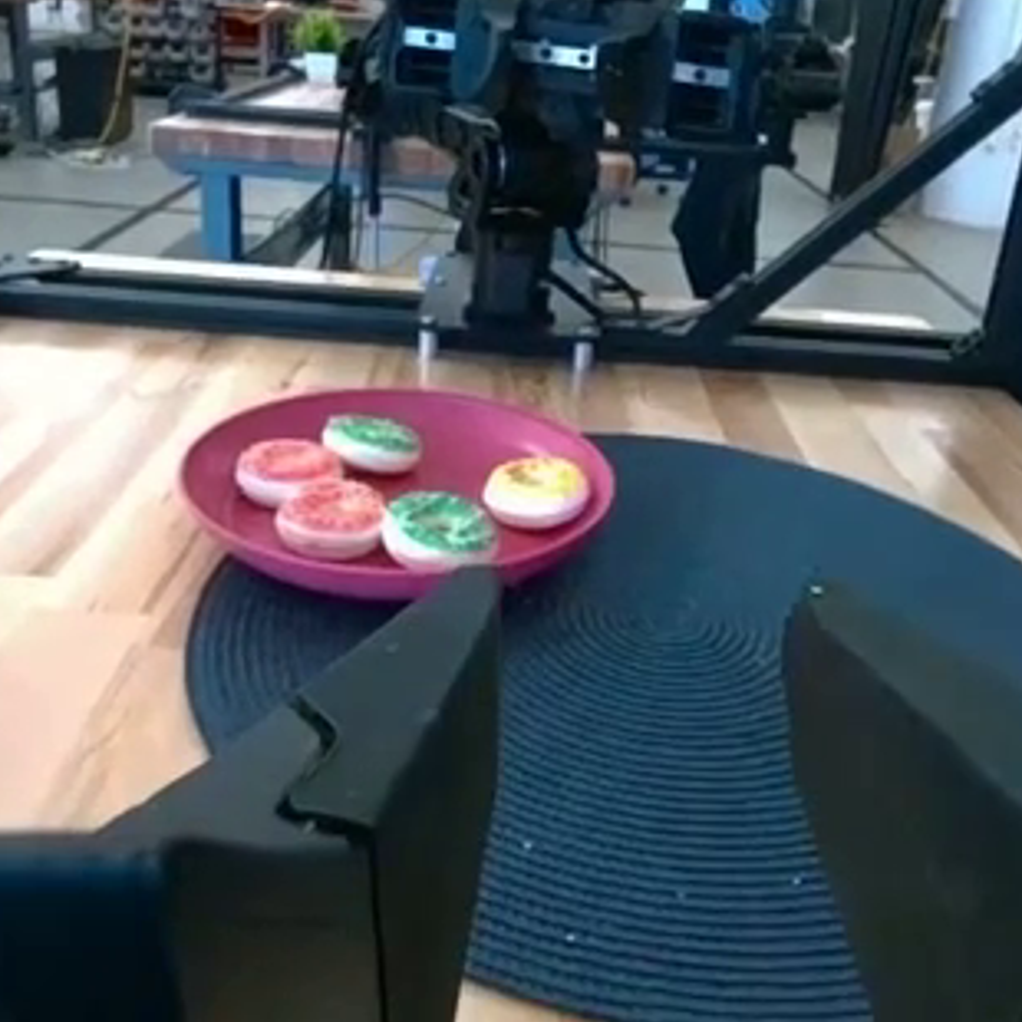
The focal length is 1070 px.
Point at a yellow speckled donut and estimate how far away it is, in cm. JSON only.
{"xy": [539, 492], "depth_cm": 50.4}
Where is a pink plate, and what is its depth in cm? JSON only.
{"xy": [473, 430], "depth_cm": 59.0}
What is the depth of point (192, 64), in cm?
440.6
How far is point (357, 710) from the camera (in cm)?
7.3
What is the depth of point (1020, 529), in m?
0.576
